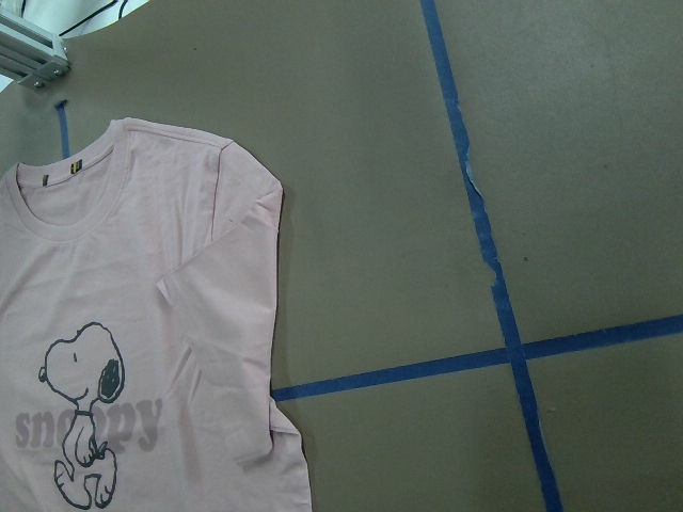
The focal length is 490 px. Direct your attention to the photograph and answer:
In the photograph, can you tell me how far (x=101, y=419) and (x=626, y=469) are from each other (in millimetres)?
431

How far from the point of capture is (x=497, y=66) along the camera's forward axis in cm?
34.2

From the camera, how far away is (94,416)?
467 millimetres

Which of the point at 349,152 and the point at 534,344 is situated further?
the point at 349,152

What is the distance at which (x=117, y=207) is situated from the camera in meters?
0.484

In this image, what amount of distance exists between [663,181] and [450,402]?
0.190 meters

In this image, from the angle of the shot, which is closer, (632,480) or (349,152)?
(632,480)

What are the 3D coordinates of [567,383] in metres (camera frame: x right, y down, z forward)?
(0.138, 0.080, 0.304)

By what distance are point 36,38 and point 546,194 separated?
1.678 feet

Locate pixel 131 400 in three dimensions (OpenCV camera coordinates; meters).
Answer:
(-0.193, 0.134, 0.450)

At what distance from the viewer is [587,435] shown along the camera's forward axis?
0.972 ft

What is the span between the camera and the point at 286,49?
1.378 feet

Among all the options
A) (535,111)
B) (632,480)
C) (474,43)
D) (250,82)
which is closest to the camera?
(632,480)

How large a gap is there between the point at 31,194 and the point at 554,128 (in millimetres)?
531

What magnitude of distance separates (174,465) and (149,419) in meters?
0.047

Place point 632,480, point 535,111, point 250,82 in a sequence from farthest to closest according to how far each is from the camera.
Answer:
point 250,82 > point 535,111 > point 632,480

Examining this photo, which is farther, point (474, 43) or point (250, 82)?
point (250, 82)

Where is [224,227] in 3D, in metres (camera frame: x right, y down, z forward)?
(-0.102, -0.023, 0.426)

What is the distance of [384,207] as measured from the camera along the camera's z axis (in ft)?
1.204

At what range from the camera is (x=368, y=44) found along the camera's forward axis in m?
0.387

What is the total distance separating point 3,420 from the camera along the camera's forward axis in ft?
1.712

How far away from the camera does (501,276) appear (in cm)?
32.7

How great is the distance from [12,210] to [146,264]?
22.1cm
